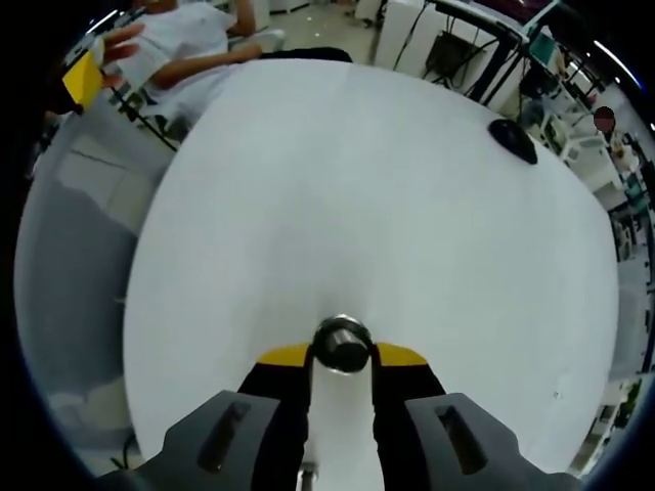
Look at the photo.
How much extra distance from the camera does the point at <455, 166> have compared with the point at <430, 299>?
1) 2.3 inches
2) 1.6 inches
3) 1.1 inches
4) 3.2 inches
2

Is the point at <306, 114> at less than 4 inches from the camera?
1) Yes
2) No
2

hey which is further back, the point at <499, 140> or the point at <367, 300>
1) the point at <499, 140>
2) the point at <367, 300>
1

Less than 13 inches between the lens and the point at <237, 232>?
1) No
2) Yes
2

